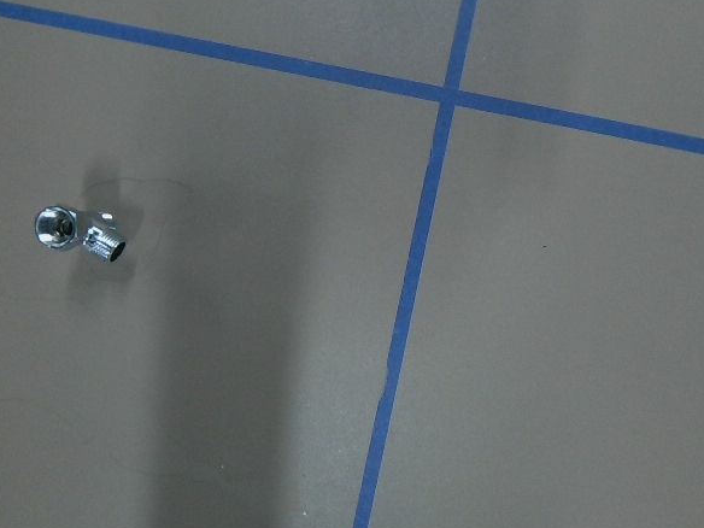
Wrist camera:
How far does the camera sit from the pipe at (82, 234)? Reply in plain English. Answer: Roughly 32.7 centimetres.
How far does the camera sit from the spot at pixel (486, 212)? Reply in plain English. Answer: Roughly 36.8 centimetres.
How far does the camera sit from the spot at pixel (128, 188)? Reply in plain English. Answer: Roughly 37.1 centimetres.
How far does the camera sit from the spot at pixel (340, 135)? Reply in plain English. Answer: Roughly 36.6 centimetres.
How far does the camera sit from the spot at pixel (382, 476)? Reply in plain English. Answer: Roughly 38.2 centimetres.
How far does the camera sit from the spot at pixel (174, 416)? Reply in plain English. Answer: Roughly 38.1 centimetres.
